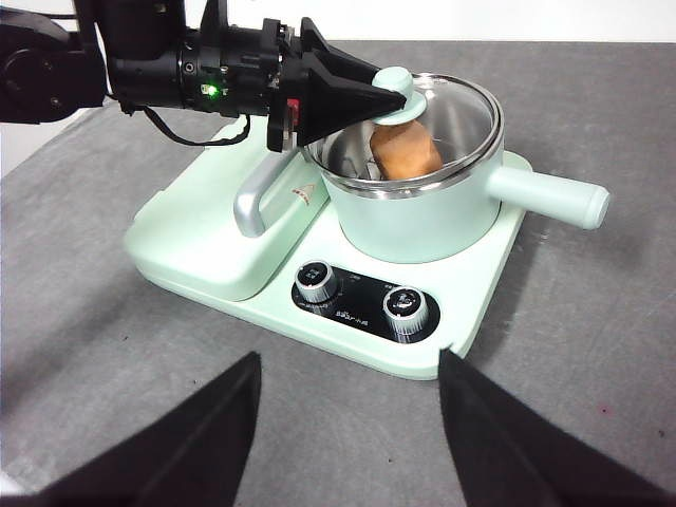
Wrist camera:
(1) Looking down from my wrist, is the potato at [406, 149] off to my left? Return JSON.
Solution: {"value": false}
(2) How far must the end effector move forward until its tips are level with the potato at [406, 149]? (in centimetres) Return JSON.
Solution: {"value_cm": 28.4}
